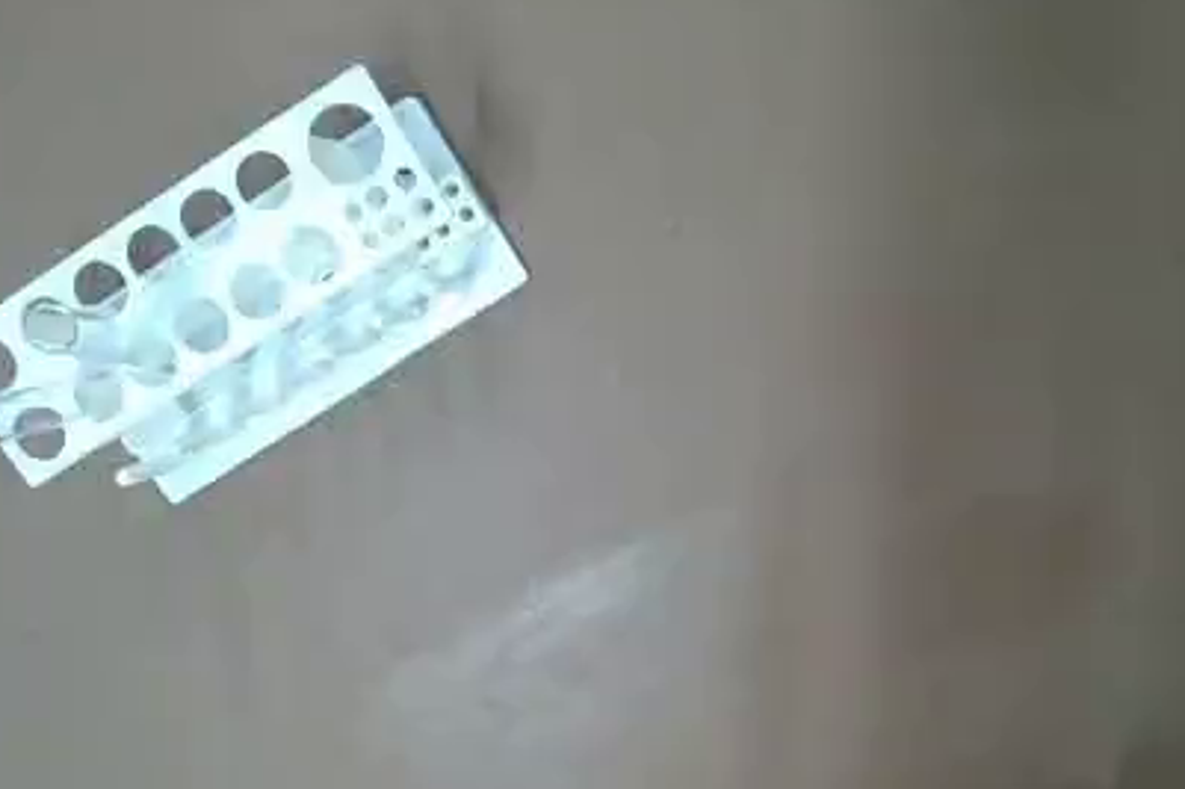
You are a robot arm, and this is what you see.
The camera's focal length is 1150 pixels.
the white rack measured length	240 millimeters.
